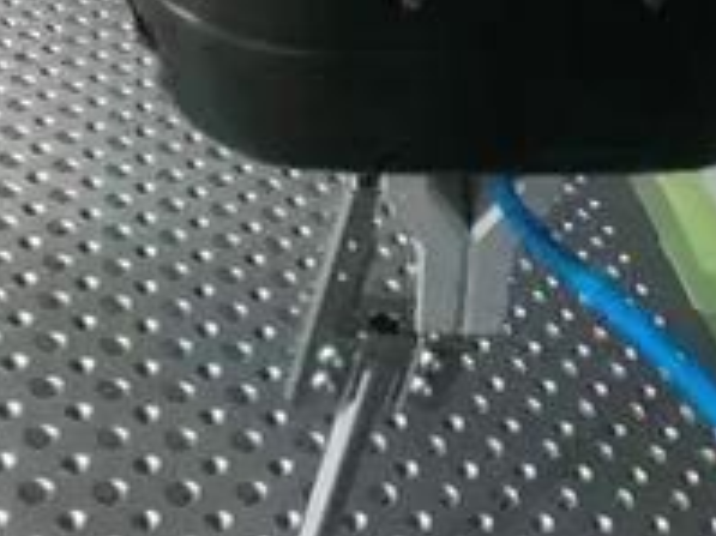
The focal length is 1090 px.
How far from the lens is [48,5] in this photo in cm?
52.5

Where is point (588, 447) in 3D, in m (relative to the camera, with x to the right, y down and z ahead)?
(0.077, 0.060, 0.366)

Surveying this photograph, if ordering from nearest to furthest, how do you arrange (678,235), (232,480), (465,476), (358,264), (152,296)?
(358,264) → (232,480) → (465,476) → (152,296) → (678,235)

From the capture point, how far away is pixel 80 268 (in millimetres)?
381

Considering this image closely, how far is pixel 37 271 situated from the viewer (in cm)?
37.4

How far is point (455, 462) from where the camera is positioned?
348mm

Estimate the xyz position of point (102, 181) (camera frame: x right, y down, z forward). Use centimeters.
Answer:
(-9.9, -3.3, 42.4)

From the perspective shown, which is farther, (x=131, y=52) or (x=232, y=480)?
(x=131, y=52)

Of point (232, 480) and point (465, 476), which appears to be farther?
point (465, 476)

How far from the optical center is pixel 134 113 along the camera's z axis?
1.531 feet

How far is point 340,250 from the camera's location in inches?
7.22

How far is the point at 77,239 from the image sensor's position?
0.393m

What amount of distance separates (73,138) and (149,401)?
148 mm

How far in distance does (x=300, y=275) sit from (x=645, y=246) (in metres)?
0.162

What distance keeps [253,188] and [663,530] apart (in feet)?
0.668

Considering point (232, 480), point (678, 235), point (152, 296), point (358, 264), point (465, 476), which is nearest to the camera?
point (358, 264)

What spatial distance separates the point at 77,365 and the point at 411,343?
178 mm

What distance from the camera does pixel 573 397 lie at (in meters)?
0.386

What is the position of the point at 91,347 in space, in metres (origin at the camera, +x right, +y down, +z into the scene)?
(-0.085, 0.025, 0.352)

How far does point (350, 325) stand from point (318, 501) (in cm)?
5.2

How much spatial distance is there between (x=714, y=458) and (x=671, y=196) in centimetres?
17.1

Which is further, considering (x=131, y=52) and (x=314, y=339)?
(x=131, y=52)

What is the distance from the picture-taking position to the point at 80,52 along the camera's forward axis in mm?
496
